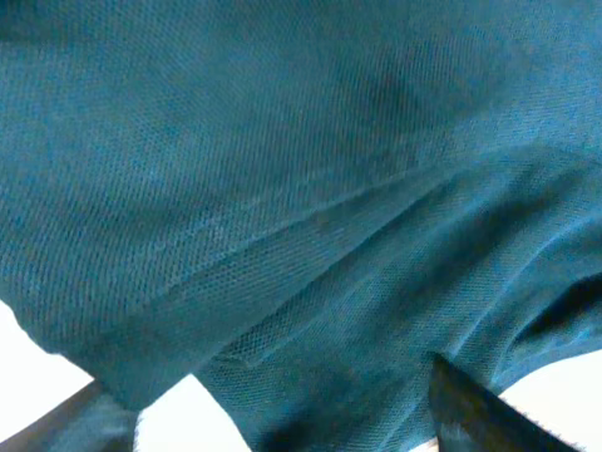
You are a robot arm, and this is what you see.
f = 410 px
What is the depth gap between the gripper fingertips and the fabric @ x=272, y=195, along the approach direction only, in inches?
roughly 0.3 in
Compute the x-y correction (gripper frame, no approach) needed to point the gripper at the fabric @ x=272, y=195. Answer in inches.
0.1 in left; 1.6 in up
